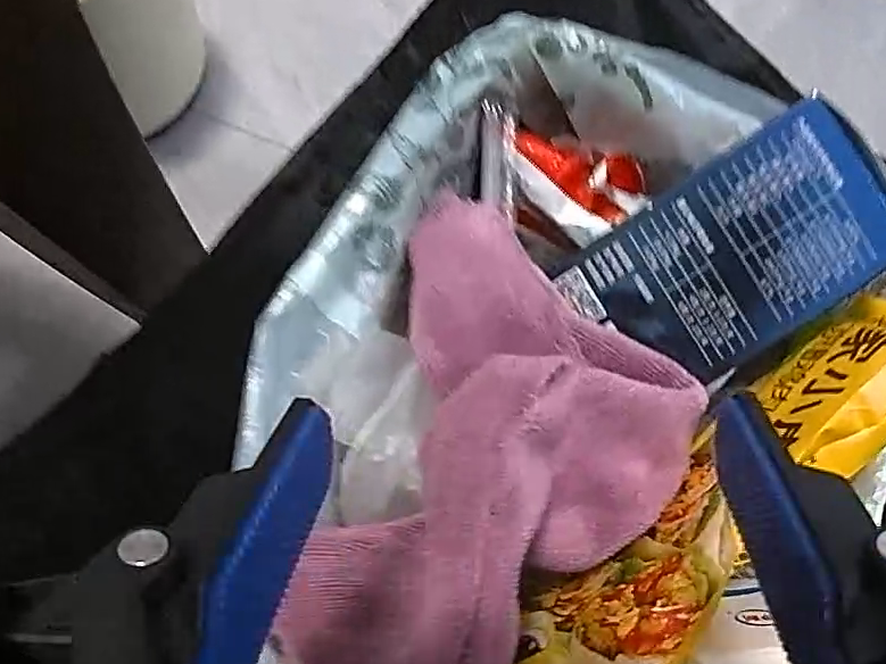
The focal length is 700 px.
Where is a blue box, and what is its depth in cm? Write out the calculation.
Location: (783, 226)
Endpoints: (683, 180), (791, 335)
Apparent size = √((791 - 683)² + (335 - 180)²) = 189 px
Physical size ≈ 5.8 cm
Depth = focal length · physical size / apparent size = 700 · 5.8 / 189 = 21.5 cm
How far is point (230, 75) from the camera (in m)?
0.820
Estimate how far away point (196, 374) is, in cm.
30.4
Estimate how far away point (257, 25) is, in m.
0.861
